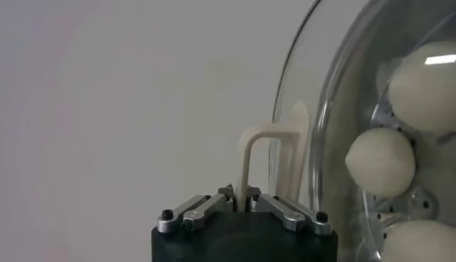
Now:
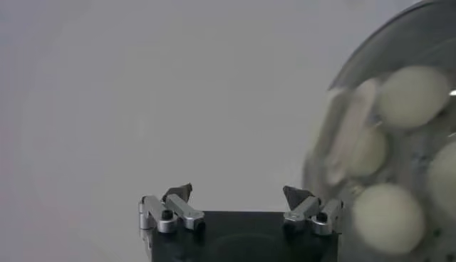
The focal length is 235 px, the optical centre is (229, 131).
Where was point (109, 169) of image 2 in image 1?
[96, 236]
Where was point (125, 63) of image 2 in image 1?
[81, 121]
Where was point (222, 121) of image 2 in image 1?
[203, 158]
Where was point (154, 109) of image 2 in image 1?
[125, 163]
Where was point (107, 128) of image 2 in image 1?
[82, 194]
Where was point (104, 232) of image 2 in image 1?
out of view
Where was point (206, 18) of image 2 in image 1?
[154, 50]
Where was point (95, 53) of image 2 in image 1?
[47, 118]
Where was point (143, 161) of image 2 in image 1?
[129, 220]
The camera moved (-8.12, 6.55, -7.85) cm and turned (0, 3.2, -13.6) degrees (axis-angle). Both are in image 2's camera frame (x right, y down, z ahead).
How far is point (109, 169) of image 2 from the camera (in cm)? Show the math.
Match in image 1: (96, 236)
Lens distortion: small
Corrected for the turn = (96, 236) rotated by (0, -3.2, 13.6) degrees = (56, 203)
Disparity in x = 56 - 109 = -53 px
Pixels from centre = 56 - 229 = -173 px
Depth = (focal length * move right - pixels from centre * move ahead) / disparity = (235 * (-8.12) - (-173) * (-7.85)) / (-53) = (-1908.2 - 1358.05) / (-53) = -3266.25 / (-53) = 61.6 cm
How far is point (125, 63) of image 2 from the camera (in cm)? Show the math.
Match in image 1: (81, 121)
Lens distortion: small
Corrected for the turn = (81, 121) rotated by (0, -3.2, 13.6) degrees = (69, 83)
Disparity in x = 69 - 125 = -56 px
Pixels from centre = 69 - 229 = -160 px
Depth = (focal length * move right - pixels from centre * move ahead) / disparity = (235 * (-8.12) - (-160) * (-7.85)) / (-56) = (-1908.2 - 1256) / (-56) = -3164.2 / (-56) = 56.5 cm
